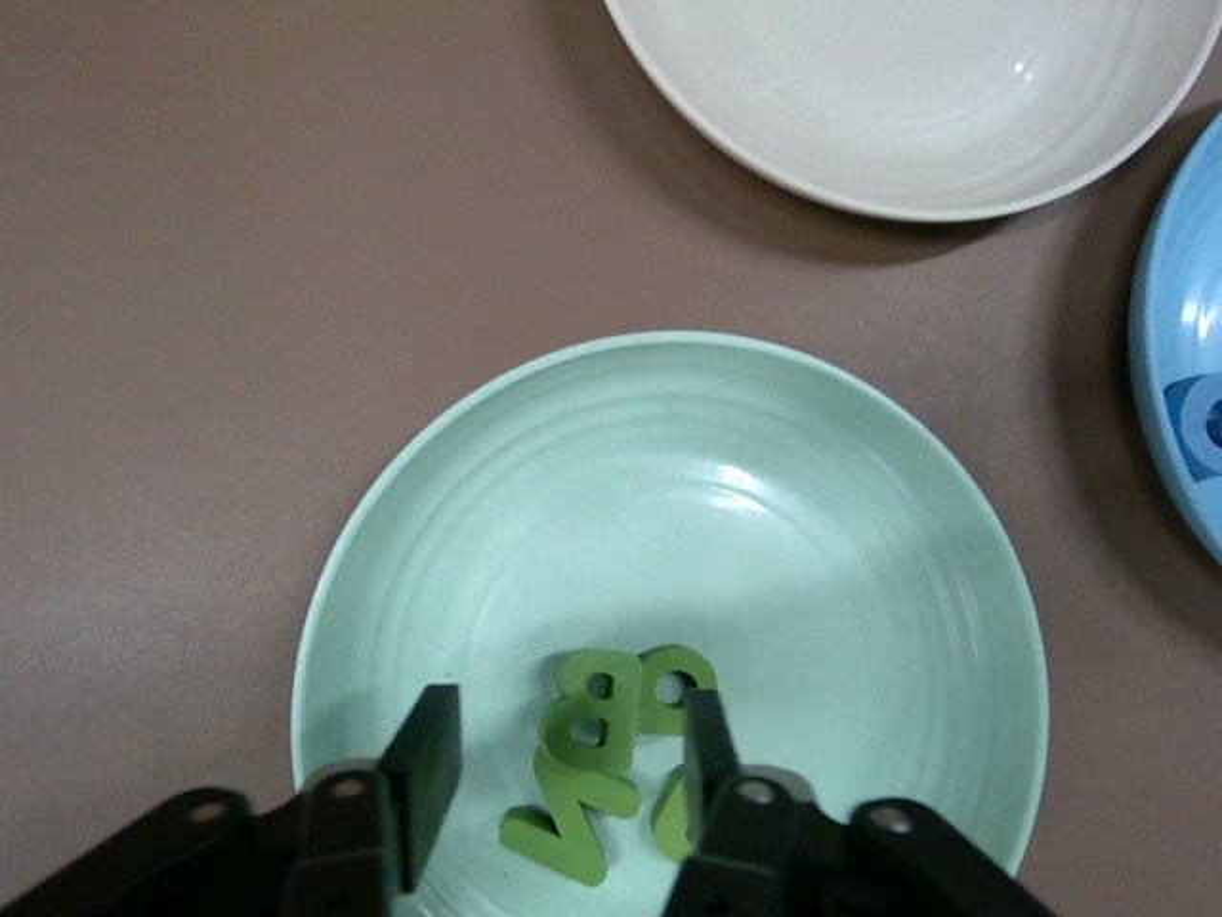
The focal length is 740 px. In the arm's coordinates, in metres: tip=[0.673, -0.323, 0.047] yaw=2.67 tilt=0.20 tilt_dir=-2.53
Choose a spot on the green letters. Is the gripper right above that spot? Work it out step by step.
Green letters: at (606, 749)
Spot straight below the gripper: (567, 706)
Gap right in the picture ≈ 0.011 m
Gap up in the picture ≈ -0.012 m
Picture right, in the arm's axes = (cos(yaw), sin(yaw)) = (cos(2.67), sin(2.67)) = (-0.891, 0.454)
Picture up, in the arm's axes = (-sin(yaw), cos(yaw)) = (-0.454, -0.891)
Move = gap right × picture right + gap up × picture up = 0.011 × (-0.891, 0.454) + (-0.012) × (-0.454, -0.891) = (-0.004, 0.016) m
New position = tip + move = (0.673, -0.323) + (-0.004, 0.016) = (0.669, -0.307) m
Length of the move = √((-0.004)² + 0.016²) = 0.016 m
Lined up (within 0.02 m)? 0.016 < 0.02, so yes
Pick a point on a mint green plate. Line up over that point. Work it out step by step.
Mint green plate: at (802, 497)
Spot straight below the gripper: (567, 706)
Gap right in the picture ≈ 0.070 m
Gap up in the picture ≈ 0.056 m
Picture right, in the arm's axes = (cos(yaw), sin(yaw)) = (cos(2.67), sin(2.67)) = (-0.891, 0.454)
Picture up, in the arm's axes = (-sin(yaw), cos(yaw)) = (-0.454, -0.891)
Move = gap right × picture right + gap up × picture up = 0.070 × (-0.891, 0.454) + 0.056 × (-0.454, -0.891) = (-0.088, -0.018) m
New position = tip + move = (0.673, -0.323) + (-0.088, -0.018) = (0.585, -0.341) m
Length of the move = √((-0.088)² + (-0.018)²) = 0.090 m
Lined up already (within 0.02 m)? 0.090 ≥ 0.02, so no
